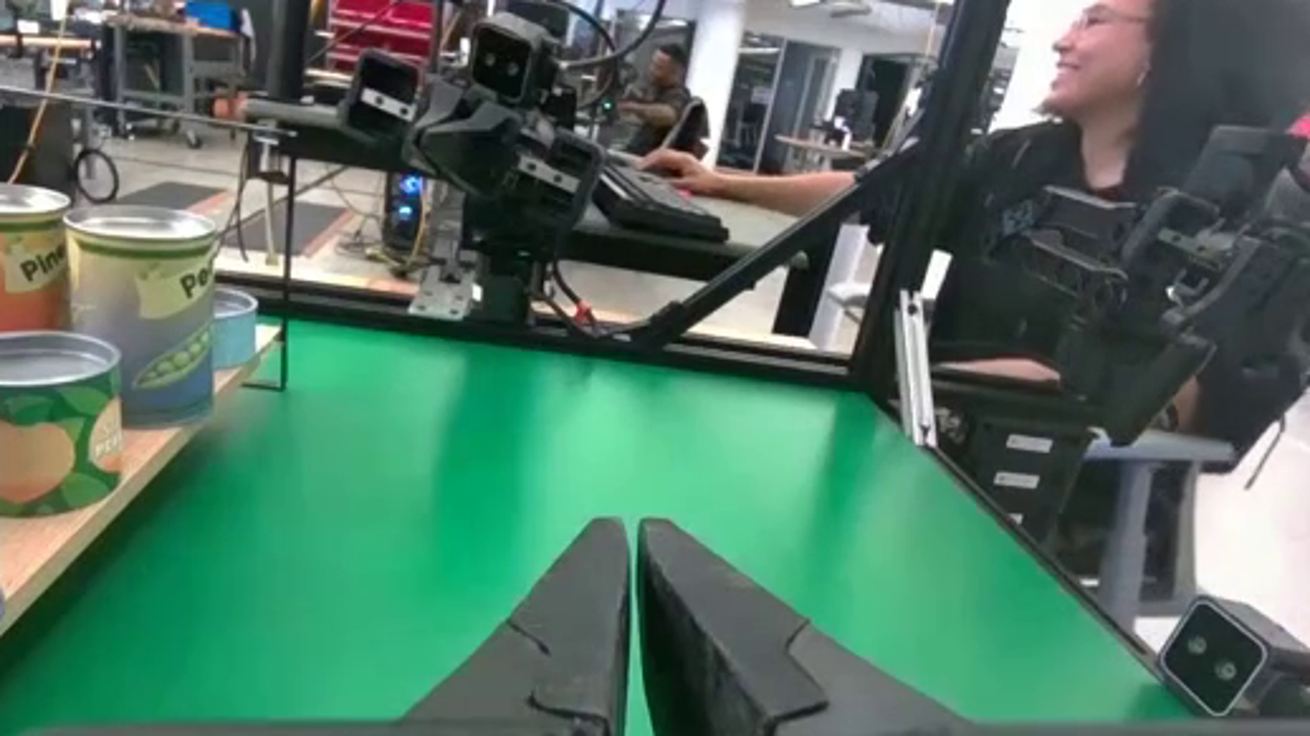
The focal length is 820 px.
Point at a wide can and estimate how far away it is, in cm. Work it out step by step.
Position in the image: (137, 246)
Edges: (140, 208), (140, 426)
Apparent span = 426 - 208 = 218 px
Physical span: about 10.8 cm
Distance = focal length * physical span / apparent span = 820 * 10.8 / 218 = 40.6 cm
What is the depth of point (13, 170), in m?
3.912
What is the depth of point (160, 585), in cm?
37.1
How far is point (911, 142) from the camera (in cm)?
71.7
